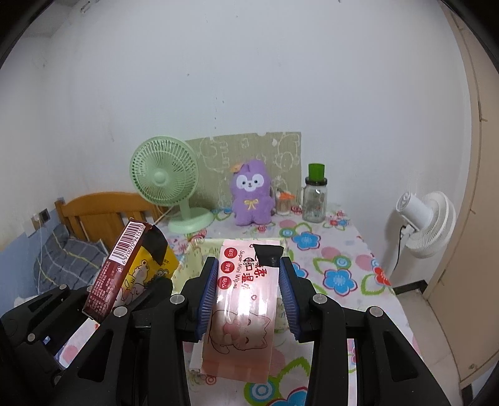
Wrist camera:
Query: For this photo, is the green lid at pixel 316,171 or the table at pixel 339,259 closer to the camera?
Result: The table
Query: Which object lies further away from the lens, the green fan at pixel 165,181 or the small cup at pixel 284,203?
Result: The small cup
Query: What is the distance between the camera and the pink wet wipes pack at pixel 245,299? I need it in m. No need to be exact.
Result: About 0.10 metres
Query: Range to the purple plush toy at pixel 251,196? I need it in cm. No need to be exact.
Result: About 61 centimetres
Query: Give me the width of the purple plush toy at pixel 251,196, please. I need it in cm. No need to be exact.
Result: About 13 centimetres
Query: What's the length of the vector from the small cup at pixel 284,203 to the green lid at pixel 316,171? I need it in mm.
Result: About 161 millimetres
